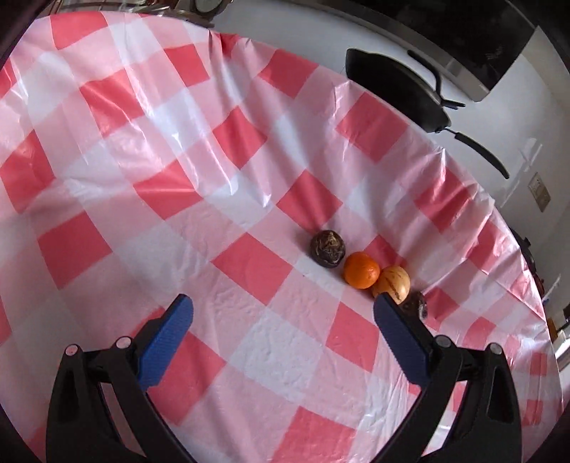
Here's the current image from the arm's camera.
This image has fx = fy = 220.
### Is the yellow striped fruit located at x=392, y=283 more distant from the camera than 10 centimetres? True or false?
True

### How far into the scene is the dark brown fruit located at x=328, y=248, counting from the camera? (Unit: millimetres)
220

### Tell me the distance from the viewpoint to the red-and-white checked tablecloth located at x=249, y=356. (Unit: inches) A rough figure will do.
5

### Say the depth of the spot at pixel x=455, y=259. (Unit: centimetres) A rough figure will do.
19

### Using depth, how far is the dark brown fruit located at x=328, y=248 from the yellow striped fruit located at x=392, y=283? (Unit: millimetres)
78

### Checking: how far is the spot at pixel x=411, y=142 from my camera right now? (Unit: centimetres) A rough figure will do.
17

